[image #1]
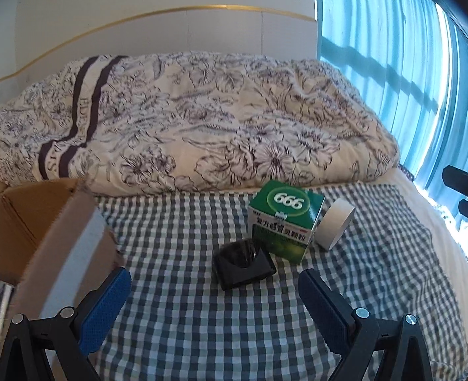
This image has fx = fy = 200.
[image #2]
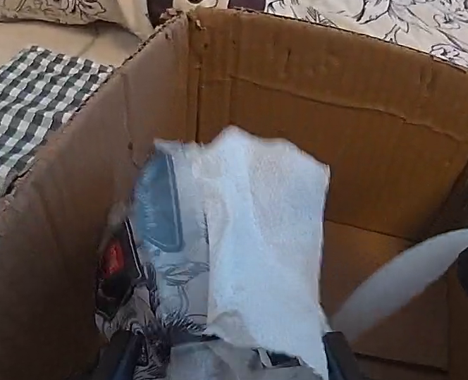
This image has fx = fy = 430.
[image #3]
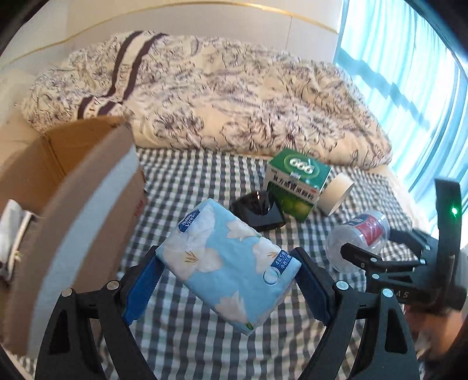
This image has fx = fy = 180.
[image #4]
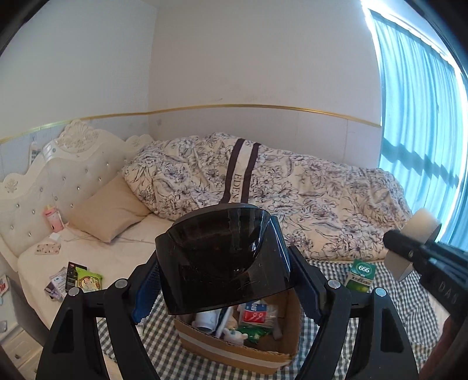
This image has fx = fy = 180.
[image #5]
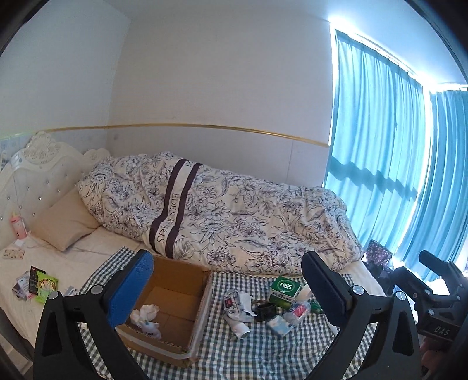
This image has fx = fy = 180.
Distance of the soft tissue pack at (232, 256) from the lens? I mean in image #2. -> 4 inches
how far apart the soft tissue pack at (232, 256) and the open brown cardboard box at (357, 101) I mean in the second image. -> 7 inches
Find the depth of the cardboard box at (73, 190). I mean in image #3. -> 4 inches
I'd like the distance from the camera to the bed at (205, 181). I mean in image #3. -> 13 inches
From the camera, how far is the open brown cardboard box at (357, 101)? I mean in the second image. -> 10 inches
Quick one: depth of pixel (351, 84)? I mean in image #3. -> 20 inches
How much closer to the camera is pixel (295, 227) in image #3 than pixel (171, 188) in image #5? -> 26 inches
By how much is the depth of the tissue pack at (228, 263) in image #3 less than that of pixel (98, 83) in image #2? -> 12 inches
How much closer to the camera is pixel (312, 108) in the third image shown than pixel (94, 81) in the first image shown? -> 3 inches
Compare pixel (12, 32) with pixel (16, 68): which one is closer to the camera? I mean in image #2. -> pixel (16, 68)
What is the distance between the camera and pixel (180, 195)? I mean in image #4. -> 30 inches
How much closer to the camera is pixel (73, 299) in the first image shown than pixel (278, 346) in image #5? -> 10 inches
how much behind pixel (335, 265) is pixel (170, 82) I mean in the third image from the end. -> 12 inches
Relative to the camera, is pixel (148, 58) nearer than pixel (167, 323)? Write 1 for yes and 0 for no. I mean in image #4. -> 0
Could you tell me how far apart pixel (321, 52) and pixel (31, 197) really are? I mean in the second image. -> 7 inches
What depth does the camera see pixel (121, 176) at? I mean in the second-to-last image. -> 36 inches
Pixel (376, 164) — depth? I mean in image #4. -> 41 inches
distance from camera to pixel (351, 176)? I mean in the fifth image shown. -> 54 inches
